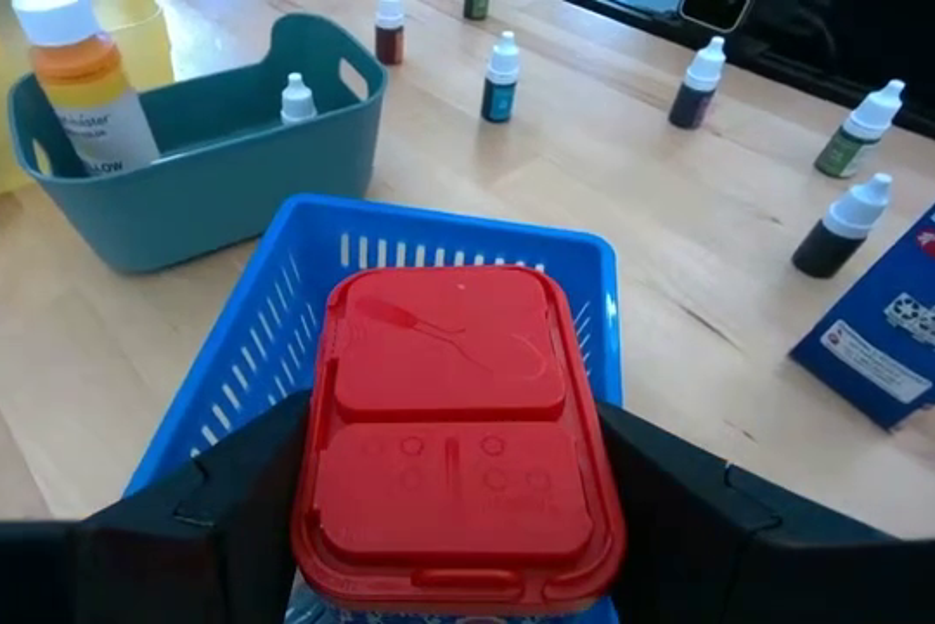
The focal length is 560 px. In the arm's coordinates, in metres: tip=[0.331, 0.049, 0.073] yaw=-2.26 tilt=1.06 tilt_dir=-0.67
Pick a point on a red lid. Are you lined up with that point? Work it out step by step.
Red lid: pixel (451, 425)
Spot straight below the gripper: (439, 415)
Offset right in the picture ≈ 0.000 m
Offset up in the picture ≈ -0.013 m
Picture right, in the arm's axes = (cos(yaw), sin(yaw)) = (cos(-2.26), sin(-2.26)) = (-0.636, -0.772)
Picture up, in the arm's axes = (-sin(yaw), cos(yaw)) = (0.772, -0.636)
Move = offset right × picture right + offset up × picture up = 0.000 × (-0.636, -0.772) + (-0.013) × (0.772, -0.636) = (-0.010, 0.008) m
Target = tip + move = (0.331, 0.049) + (-0.010, 0.008) = (0.321, 0.057) m
Distance to move = √((-0.010)² + 0.008²) = 0.013 m
Lined up (within 0.02 m)? 0.013 < 0.02, so yes
